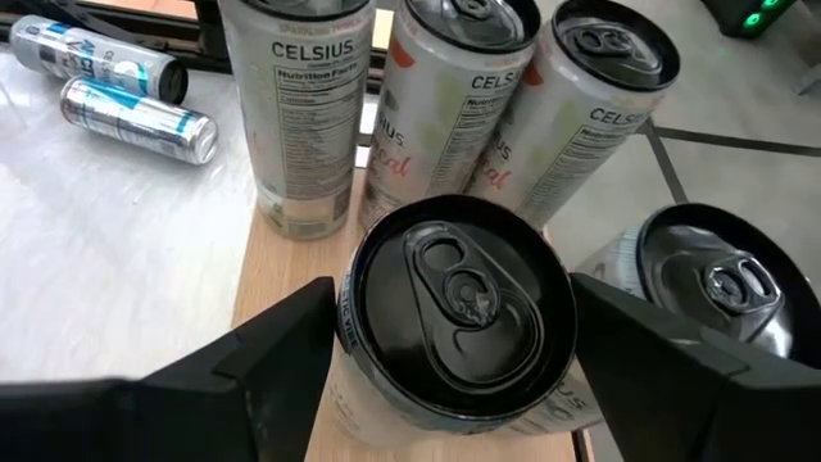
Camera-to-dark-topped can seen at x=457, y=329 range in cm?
10 centimetres.
